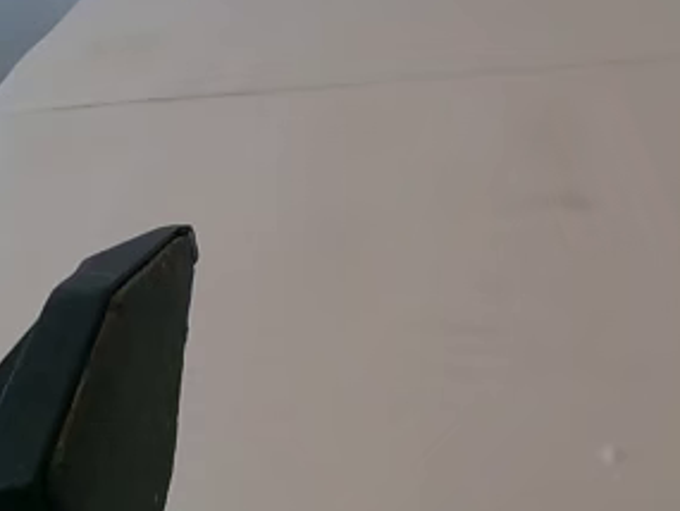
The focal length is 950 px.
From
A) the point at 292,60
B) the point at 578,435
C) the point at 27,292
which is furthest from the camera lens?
the point at 292,60

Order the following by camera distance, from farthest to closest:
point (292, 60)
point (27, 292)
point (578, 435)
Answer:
point (292, 60) → point (27, 292) → point (578, 435)

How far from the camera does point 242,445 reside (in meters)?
0.260

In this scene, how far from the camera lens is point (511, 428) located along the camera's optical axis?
248 millimetres

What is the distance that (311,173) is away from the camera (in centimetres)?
37.9

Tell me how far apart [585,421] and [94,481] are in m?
0.180

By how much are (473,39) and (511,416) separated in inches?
10.40

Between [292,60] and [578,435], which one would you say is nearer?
[578,435]

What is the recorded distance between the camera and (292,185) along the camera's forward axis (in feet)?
1.228

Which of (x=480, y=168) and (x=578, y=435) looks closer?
(x=578, y=435)

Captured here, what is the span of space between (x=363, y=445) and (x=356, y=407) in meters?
0.015

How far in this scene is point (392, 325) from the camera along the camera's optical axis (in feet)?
0.957

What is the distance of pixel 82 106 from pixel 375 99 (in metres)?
0.154

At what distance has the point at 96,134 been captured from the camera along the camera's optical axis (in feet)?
1.455

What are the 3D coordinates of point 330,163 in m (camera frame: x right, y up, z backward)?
(-0.003, 0.038, -0.385)

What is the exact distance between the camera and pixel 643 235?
0.309 meters

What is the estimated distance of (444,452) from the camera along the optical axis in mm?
245

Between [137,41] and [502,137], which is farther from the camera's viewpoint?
[137,41]

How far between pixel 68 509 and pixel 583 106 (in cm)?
34.4

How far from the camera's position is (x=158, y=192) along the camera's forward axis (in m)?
0.389

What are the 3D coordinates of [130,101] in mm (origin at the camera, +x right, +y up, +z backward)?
(-104, 77, -473)

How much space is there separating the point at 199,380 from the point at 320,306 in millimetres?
46

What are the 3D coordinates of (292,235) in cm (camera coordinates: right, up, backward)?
(-1.7, 0.8, -34.4)
